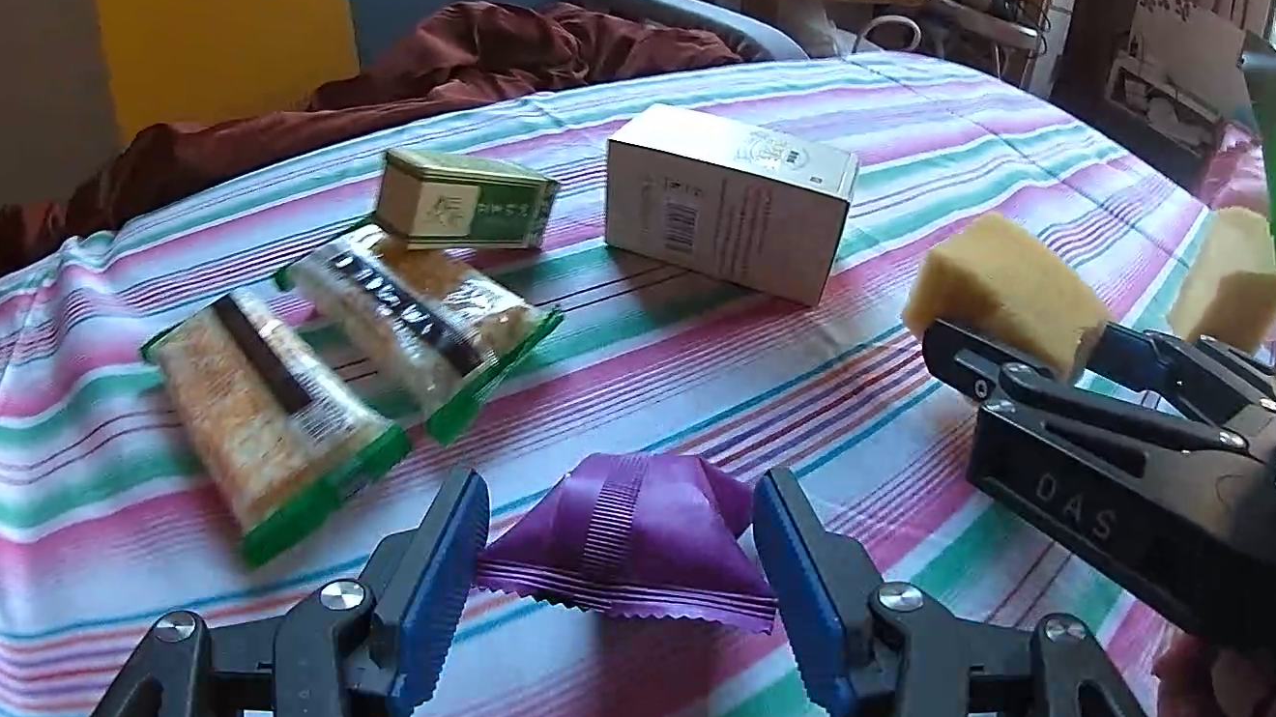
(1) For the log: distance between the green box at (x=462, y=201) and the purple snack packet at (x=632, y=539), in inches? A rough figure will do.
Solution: Around 6 inches.
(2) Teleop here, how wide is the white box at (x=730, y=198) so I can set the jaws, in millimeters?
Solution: Around 67 millimeters, I'd say.
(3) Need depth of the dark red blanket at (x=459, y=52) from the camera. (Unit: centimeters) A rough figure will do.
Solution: 50 centimeters, roughly.
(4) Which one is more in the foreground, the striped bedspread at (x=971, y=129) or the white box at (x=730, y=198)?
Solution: It looks like the white box is nearer.
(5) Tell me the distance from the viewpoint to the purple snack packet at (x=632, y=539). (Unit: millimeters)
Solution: Roughly 101 millimeters.
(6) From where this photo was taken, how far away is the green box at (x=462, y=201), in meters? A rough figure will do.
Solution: I'd say 0.21 meters.
